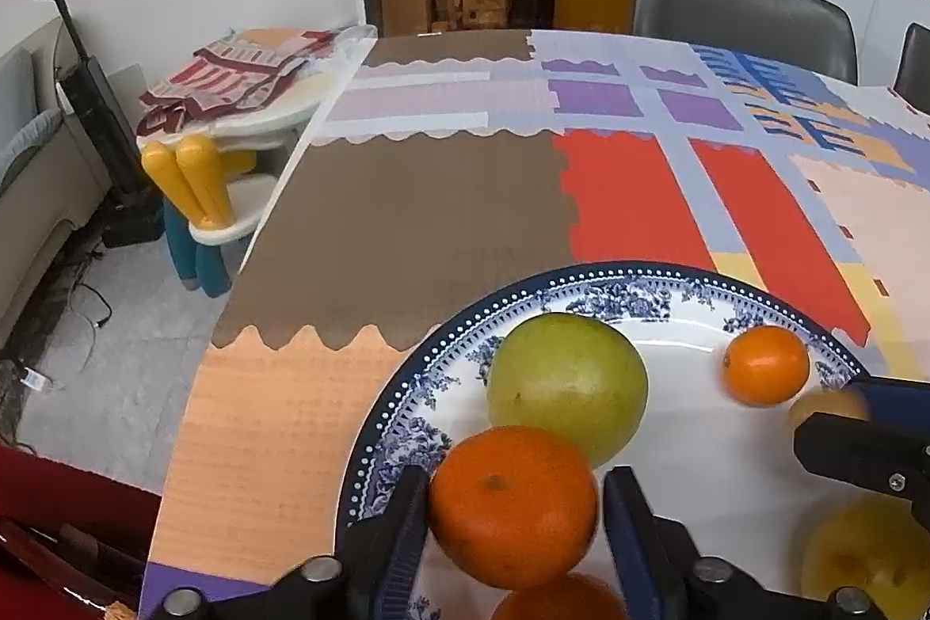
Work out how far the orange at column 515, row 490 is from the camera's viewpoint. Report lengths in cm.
Approximately 9.7 centimeters.
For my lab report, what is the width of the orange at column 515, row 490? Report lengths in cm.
Looks like 3.6 centimeters.
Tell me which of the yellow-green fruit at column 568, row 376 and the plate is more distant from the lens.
the plate
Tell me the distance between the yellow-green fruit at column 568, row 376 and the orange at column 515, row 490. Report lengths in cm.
Close to 4.3 centimeters.
